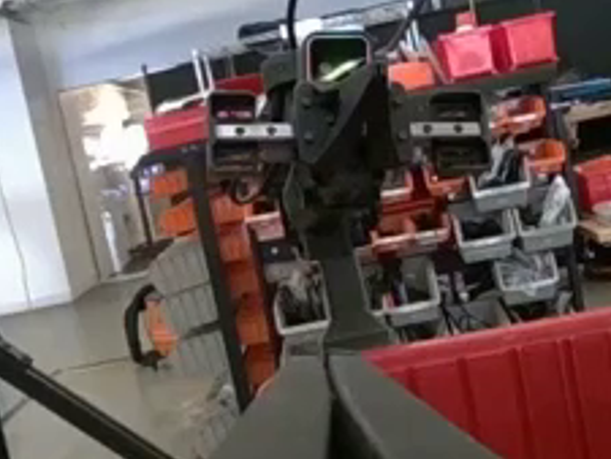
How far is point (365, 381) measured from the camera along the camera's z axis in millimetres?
94

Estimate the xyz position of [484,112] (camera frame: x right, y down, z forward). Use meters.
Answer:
(0.117, -0.077, 0.593)

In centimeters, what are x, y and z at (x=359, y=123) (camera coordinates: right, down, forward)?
(3.1, -6.3, 53.2)

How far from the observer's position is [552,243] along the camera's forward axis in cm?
227.5

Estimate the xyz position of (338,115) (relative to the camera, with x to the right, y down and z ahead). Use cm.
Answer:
(1.8, -6.9, 54.0)

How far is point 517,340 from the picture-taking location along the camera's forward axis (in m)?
0.589

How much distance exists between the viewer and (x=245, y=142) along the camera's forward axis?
1.804ft

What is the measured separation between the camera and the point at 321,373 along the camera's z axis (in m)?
0.097

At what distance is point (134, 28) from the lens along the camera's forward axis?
500.7 centimetres

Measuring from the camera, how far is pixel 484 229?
2348mm

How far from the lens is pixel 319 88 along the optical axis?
552 mm

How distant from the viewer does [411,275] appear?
2385 millimetres
